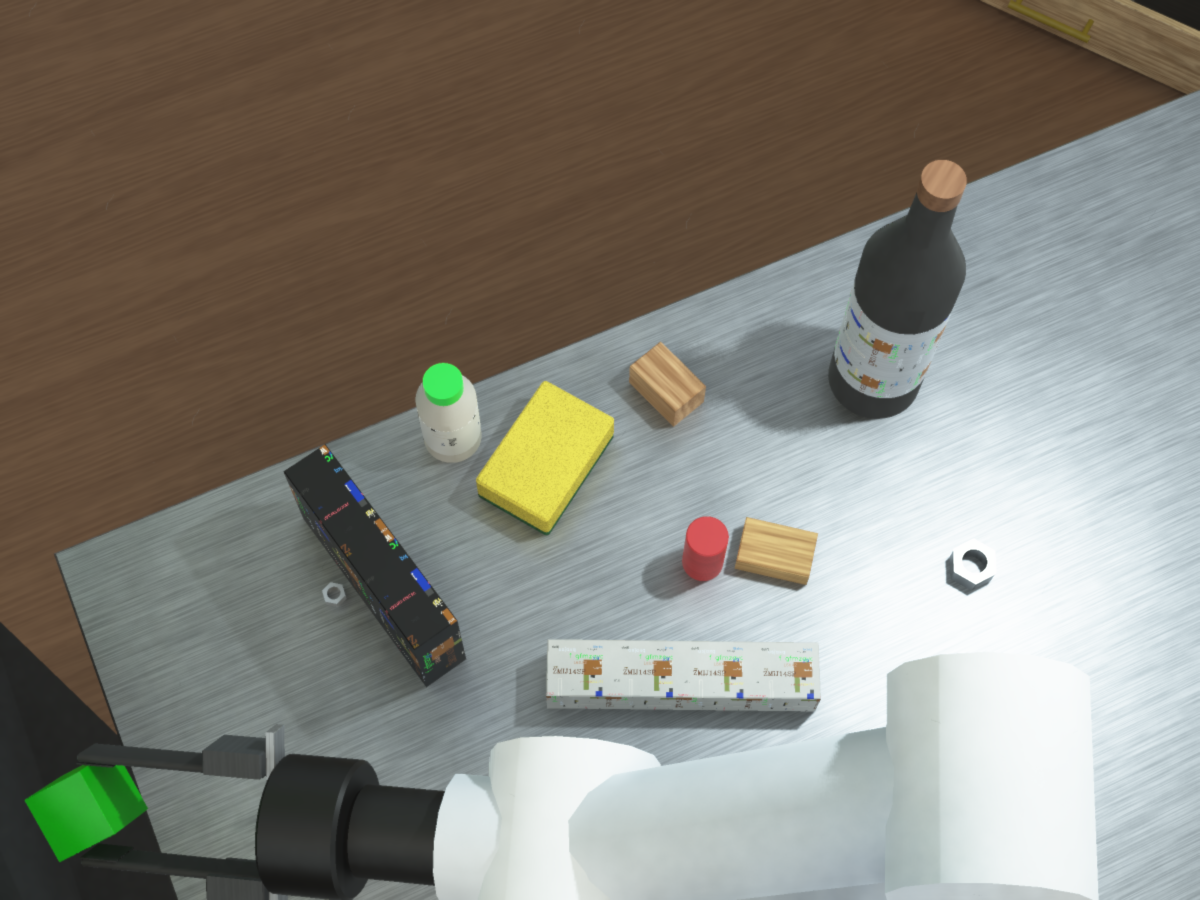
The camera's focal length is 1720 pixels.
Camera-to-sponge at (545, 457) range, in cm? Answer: roughly 134 centimetres
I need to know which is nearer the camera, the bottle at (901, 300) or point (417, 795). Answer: point (417, 795)
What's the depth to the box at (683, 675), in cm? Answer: roughly 127 centimetres
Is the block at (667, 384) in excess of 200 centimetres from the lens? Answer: no
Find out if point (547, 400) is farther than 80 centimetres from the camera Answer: yes
